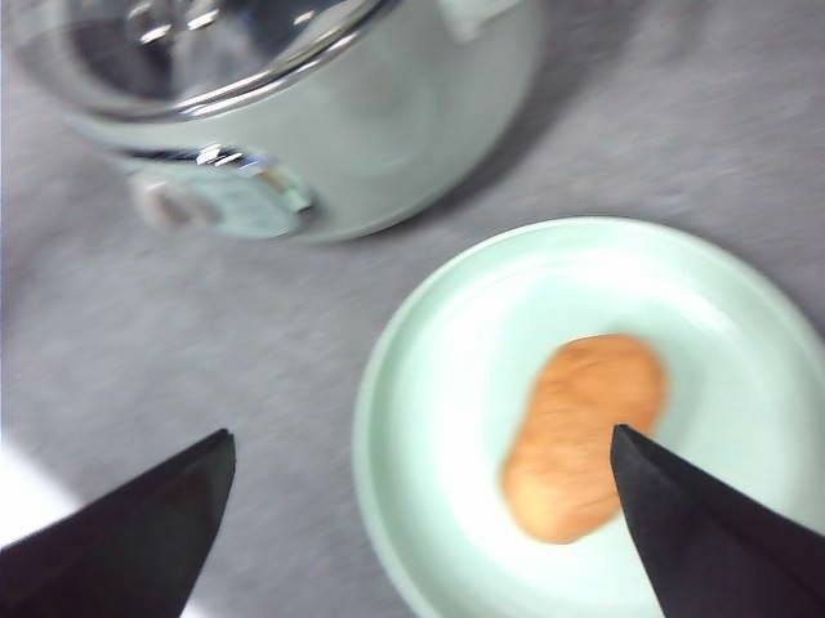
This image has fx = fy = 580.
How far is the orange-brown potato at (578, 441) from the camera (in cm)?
22.1
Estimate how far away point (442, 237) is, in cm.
32.4
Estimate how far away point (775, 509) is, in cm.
23.5
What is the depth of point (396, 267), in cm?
32.8
